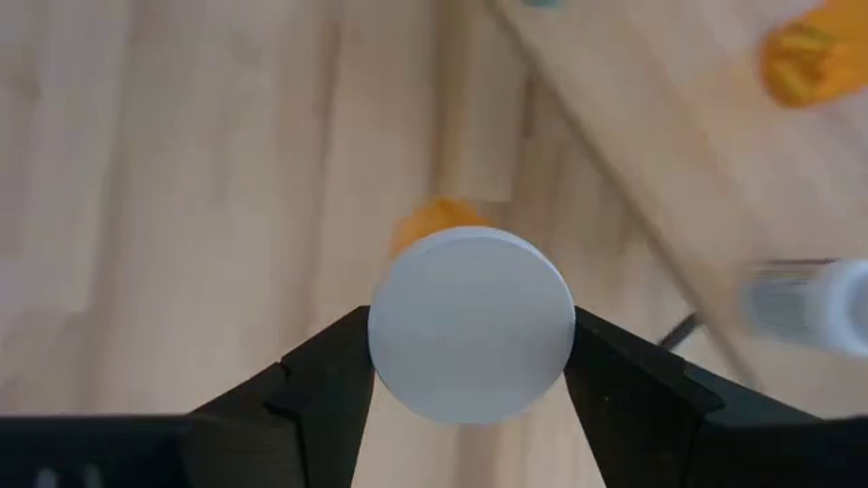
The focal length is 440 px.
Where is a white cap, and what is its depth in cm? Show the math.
Location: (471, 319)
Opposite edges: (369, 325), (574, 325)
Size in pixels = 574 − 369 = 205 px
Real size ≈ 4.2 cm
Depth = focal length × real size ÷ size in pixels = 440 × 4.2 ÷ 205 = 9.0 cm
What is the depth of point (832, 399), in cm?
19.3
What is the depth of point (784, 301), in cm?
16.8
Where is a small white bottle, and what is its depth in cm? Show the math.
Location: (806, 293)
Opposite edges: (806, 260), (806, 344)
Size in pixels = 344 − 260 = 84 px
Real size ≈ 3.2 cm
Depth = focal length × real size ÷ size in pixels = 440 × 3.2 ÷ 84 = 16.8 cm
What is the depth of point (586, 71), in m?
0.180
